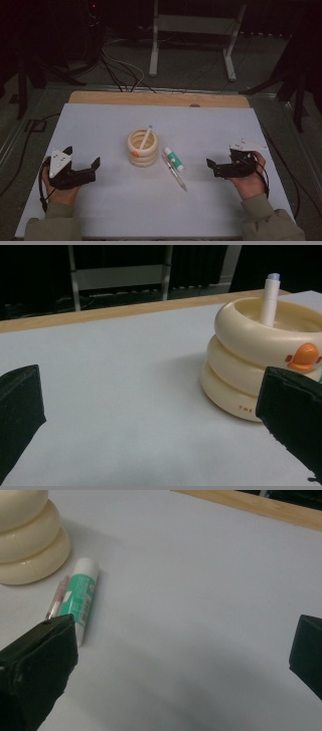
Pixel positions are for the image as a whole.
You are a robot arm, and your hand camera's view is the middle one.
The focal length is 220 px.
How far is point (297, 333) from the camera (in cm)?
16.4
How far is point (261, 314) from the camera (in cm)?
21.8
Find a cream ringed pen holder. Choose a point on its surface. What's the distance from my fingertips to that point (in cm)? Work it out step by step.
Where the fingertips would meet: at (147, 380), depth ≈ 11.4 cm
Cream ringed pen holder: at (268, 359), depth ≈ 17.3 cm
Forward = object depth − fingertip depth = 17.3 − 11.4 = 5.9 cm
Right of the fingertips ≈ 10.1 cm
Down from the fingertips ≈ -1.3 cm
Straight-line distance = √(forward² + right² + down²) = √(5.9² + 10.1² + (-1.3)²) = 11.8 cm
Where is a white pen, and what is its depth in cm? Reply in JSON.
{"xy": [269, 299], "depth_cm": 21.3}
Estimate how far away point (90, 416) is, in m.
0.221
